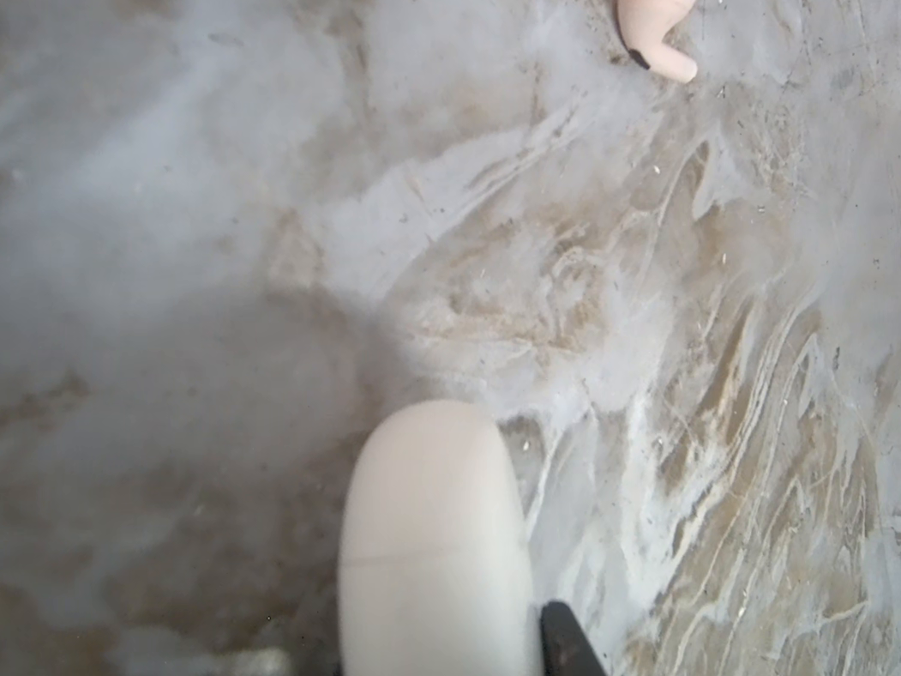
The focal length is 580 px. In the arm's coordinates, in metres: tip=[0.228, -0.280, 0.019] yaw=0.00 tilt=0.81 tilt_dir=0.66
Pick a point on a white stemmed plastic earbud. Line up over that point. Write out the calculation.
White stemmed plastic earbud: pixel (657, 0)
Where the gripper would land: (416, 621)
Offset right in the image ~ 0.054 m
Offset up in the image ~ 0.115 m
Image right, in the arm's axes = (cos(yaw), sin(yaw)) = (cos(0.00), sin(0.00)) = (1.000, 0.000)
Image up, in the arm's axes = (-sin(yaw), cos(yaw)) = (0.000, 1.000)
Move = offset right * image right + offset up * image up = 0.054 * (1.000, 0.000) + 0.115 * (0.000, 1.000) = (0.054, 0.115) m
Target = tip + move = (0.228, -0.280) + (0.054, 0.115) = (0.282, -0.165) m
Length of the move = sqrt(0.054**2 + 0.115**2) = 0.127 m
Lined up to begin with (within 0.02 m)? 0.127 >= 0.02, so no
